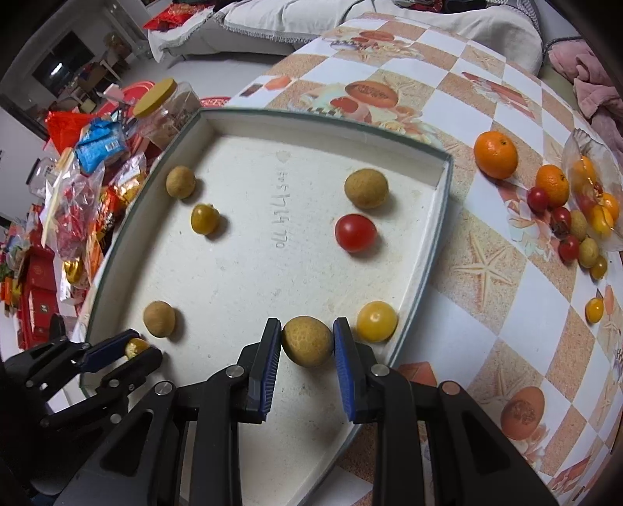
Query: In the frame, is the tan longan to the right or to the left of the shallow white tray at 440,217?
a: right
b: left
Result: b: left
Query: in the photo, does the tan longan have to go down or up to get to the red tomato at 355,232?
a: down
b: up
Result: b: up
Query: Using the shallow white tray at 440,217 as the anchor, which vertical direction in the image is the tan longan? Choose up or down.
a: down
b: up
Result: a: down
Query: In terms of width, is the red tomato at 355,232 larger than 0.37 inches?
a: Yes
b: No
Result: a: Yes
